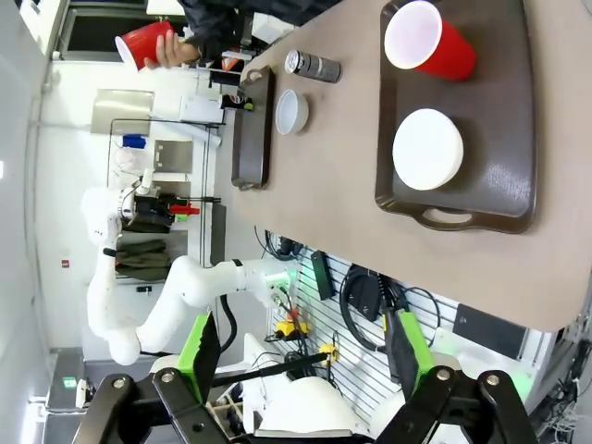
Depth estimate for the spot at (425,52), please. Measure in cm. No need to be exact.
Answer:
39
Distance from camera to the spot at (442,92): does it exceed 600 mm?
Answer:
no
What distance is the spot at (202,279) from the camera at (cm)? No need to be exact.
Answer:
101
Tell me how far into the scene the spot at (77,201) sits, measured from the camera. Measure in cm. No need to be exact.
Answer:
345
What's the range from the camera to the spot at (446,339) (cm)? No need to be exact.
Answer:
62
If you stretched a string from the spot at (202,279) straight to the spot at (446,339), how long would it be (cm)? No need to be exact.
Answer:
73
